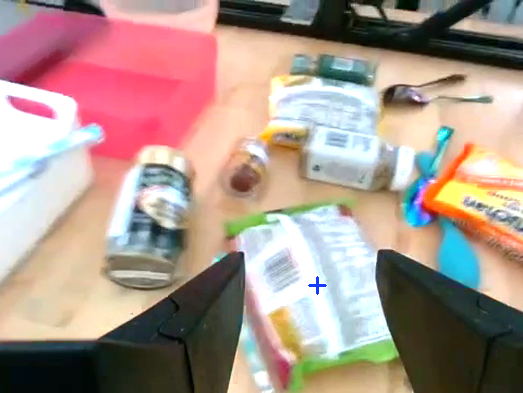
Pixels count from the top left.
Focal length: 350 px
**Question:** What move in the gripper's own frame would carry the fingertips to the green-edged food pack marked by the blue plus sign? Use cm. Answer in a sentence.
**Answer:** From the current fingertip position, the green-edged food pack marked by the blue plus sign is reached by moving 1.9 cm right, 8.4 cm down and 11.4 cm forward.

